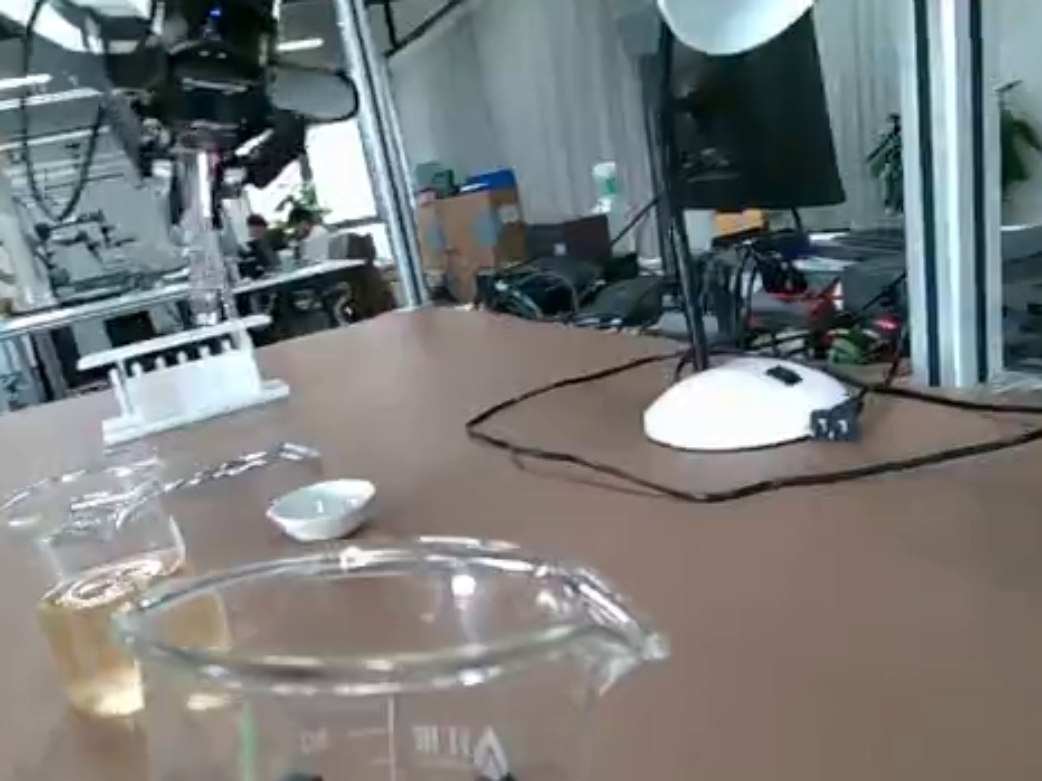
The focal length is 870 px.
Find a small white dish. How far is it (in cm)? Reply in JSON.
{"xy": [329, 511], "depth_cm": 54.3}
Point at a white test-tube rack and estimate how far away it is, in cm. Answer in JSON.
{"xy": [215, 383], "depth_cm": 103.1}
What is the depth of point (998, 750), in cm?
26.1
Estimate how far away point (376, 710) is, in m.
0.11
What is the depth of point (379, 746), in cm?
11.3
